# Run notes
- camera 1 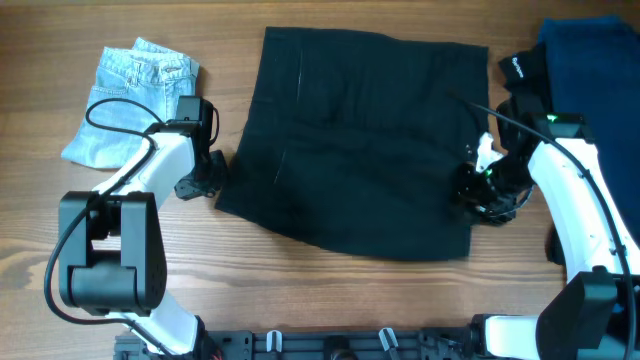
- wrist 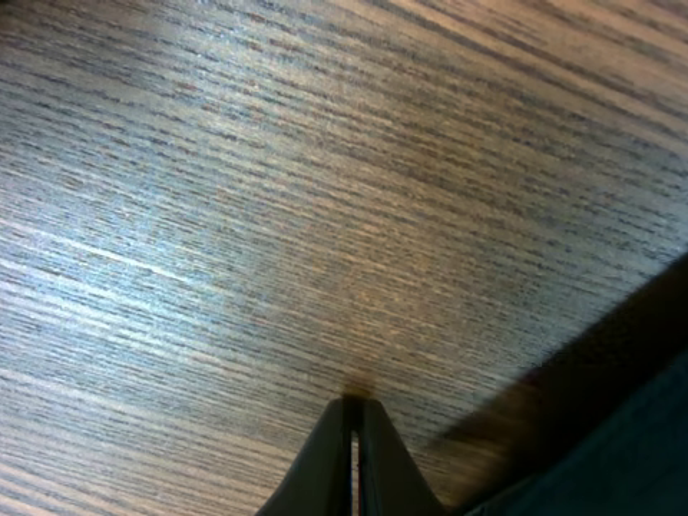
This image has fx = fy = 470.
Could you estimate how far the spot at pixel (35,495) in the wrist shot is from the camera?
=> Seen from the camera, the spot at pixel (35,495) in the wrist shot lies at a depth of 4.6in.
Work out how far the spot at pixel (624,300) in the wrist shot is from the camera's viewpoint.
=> The spot at pixel (624,300) in the wrist shot appears at a camera distance of 3.3in.
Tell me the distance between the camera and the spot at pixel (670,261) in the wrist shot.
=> The camera is separated from the spot at pixel (670,261) in the wrist shot by 3.2in.
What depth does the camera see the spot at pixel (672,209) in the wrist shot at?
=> The camera sees the spot at pixel (672,209) in the wrist shot at a depth of 3.1in.
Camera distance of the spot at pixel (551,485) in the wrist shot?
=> Looking through the camera, the spot at pixel (551,485) in the wrist shot is about 3.9in away.
